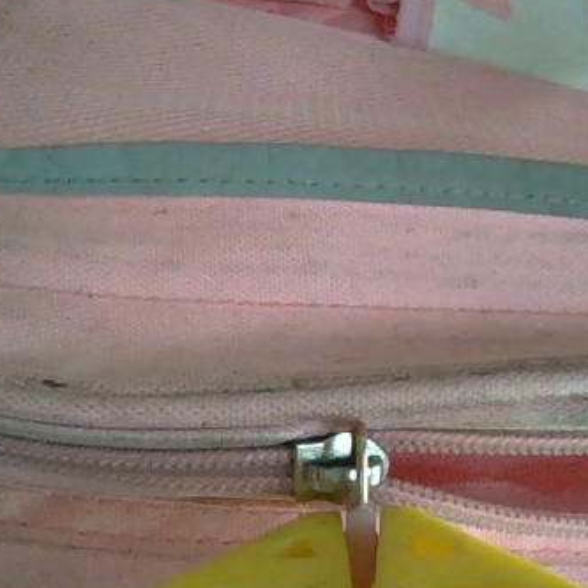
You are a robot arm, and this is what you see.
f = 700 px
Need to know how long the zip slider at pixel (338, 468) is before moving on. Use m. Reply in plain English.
I'd put the zip slider at pixel (338, 468) at 0.013 m.

